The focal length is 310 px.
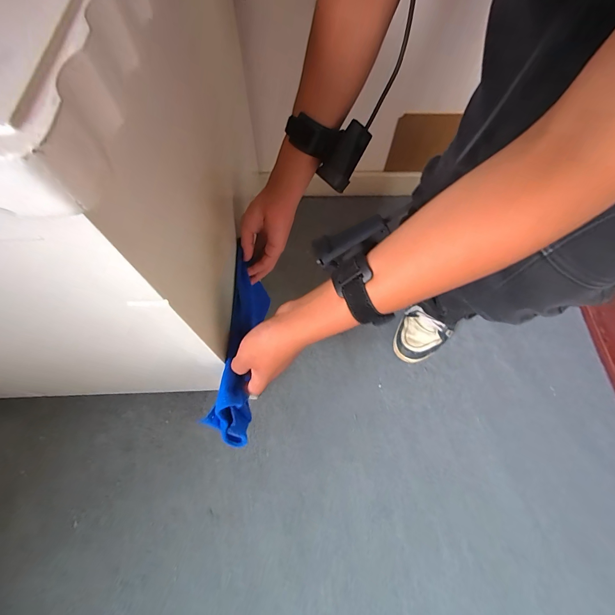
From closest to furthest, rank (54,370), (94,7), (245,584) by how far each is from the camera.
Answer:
(94,7), (54,370), (245,584)

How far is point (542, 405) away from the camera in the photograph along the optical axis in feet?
2.19

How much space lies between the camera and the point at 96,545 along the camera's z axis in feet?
1.86

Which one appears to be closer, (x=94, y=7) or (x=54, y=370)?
(x=94, y=7)

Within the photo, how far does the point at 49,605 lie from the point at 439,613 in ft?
2.18

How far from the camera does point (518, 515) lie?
23.63 inches

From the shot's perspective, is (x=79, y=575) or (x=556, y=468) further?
(x=556, y=468)

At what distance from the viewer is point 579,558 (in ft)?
1.85

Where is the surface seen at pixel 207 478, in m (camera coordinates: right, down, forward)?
(-0.196, 0.335, 0.606)

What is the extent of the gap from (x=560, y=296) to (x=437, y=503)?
503mm

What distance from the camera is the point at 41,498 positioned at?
23.32 inches

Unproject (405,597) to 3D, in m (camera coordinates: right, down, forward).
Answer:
(0.172, 0.508, 0.544)

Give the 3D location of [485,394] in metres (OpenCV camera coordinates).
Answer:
(0.390, 0.191, 0.677)

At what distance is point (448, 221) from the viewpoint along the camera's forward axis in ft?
0.68

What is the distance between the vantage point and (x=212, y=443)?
62.5 cm

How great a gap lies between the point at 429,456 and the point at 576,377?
37.6 centimetres

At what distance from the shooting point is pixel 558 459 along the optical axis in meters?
0.63

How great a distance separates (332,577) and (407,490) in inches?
7.97

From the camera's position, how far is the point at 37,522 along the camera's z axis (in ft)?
1.91

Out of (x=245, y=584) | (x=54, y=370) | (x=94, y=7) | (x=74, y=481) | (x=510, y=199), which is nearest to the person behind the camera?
(x=94, y=7)

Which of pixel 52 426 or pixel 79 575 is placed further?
pixel 52 426

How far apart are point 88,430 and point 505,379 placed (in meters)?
0.90

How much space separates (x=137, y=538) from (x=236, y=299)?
1.665 feet
